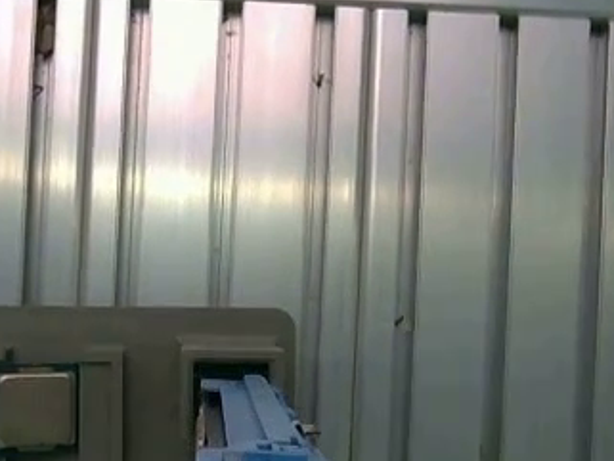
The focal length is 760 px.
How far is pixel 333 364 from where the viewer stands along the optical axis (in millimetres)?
326

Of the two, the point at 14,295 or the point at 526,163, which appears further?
the point at 526,163

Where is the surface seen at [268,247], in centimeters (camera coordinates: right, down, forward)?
(-1.7, 0.8, 32.5)

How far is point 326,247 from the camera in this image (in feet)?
1.080

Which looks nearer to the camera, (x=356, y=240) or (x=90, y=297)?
(x=90, y=297)

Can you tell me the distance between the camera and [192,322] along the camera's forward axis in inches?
12.18

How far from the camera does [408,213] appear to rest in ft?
1.107

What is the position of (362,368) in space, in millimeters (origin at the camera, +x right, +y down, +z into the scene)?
(23, 59, 328)

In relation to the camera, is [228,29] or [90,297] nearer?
[90,297]

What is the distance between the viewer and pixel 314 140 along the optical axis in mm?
335

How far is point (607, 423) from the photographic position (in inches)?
13.36

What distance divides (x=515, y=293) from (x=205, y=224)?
0.448ft

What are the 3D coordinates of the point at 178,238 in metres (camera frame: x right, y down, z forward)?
(-0.055, 0.003, 0.320)

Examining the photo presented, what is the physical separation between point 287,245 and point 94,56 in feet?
0.381

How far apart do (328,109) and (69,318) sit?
14.2 centimetres

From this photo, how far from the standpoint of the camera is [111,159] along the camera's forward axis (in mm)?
319

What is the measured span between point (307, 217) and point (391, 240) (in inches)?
1.48

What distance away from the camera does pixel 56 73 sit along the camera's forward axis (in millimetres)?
318

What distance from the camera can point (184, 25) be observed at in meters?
0.328

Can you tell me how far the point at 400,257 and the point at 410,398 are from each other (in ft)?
0.200

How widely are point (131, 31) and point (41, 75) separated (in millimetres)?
44
